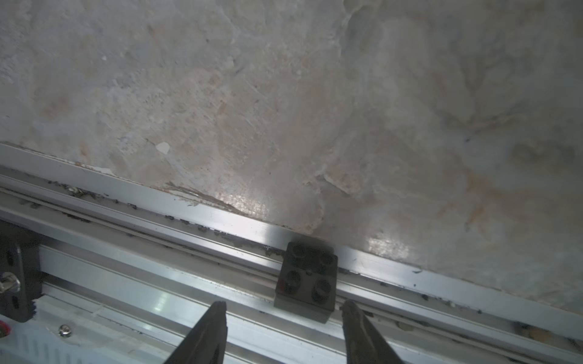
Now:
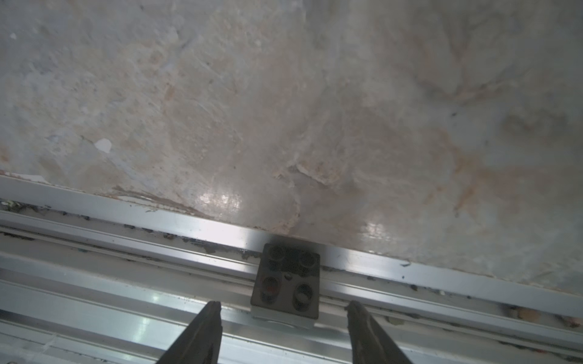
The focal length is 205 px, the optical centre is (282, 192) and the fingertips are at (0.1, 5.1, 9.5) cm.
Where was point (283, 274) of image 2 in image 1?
[305, 269]
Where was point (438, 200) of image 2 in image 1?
[450, 215]
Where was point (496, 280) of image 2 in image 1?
[504, 294]
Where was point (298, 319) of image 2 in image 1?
[316, 311]
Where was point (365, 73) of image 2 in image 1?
[388, 101]
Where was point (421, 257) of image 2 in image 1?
[432, 265]
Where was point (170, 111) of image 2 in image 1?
[221, 123]
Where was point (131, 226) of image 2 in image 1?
[171, 217]
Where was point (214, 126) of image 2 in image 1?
[256, 137]
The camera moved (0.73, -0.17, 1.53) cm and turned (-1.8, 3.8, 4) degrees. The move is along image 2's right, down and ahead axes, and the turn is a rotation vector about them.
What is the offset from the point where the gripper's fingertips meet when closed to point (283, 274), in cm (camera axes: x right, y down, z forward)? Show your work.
Same point in image 1: (305, 269)
Lens distortion: small
Corrected for the turn = (305, 269) rotated by (1.8, -3.8, -4) degrees = (296, 260)
Parallax in y = 260 - 274 = -14 px
Pixels from centre = 260 - 192 = 68 px
Depth = (focal length * move down - pixels from centre * move ahead) / parallax = (205 * (-0.17) - 68 * 1.53) / (-14) = (-34.85 - 104.04) / (-14) = -138.89 / (-14) = 9.9 cm
Right of the camera ≈ 0.1 cm
Down from the camera ≈ 3.7 cm
From the fingertips = (right, down, depth) - fingertips = (0.1, 3.7, 9.9) - (0.1, 5.1, 9.5) = (0.0, -1.4, 0.4) cm
Between the fingers? maybe
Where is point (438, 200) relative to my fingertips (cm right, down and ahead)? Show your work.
Same point in image 1: (450, 215)
Lens distortion: small
Corrected for the turn = (450, 215) rotated by (1.8, -3.8, -4) degrees = (429, 197)
Parallax in x = 429 - 438 = -9 px, too small to triangulate
Estimated depth ≈ 8.8 cm
Right of the camera = (x - centre x) * depth / focal length = (438 - 282) * 8.8 / 205 = 6.7 cm
Down from the camera = (y - centre y) * depth / focal length = (200 - 192) * 8.8 / 205 = 0.3 cm
From the fingertips = (right, down, depth) - fingertips = (6.7, 0.3, 8.8) - (0.1, 5.1, 9.5) = (6.6, -4.8, -0.7) cm
Between the fingers? no
